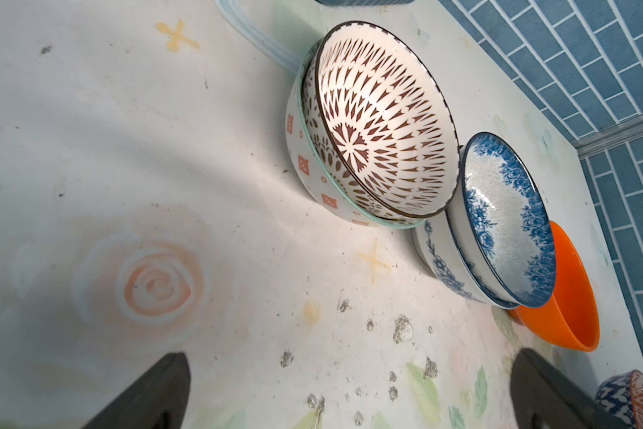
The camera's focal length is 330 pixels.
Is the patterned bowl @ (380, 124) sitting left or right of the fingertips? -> right
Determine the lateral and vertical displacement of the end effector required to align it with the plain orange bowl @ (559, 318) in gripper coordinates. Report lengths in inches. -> 6.6 right, then 5.2 down
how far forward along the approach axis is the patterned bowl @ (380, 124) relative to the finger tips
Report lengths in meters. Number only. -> 0.173
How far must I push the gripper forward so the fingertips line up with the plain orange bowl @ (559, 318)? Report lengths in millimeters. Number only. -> 122
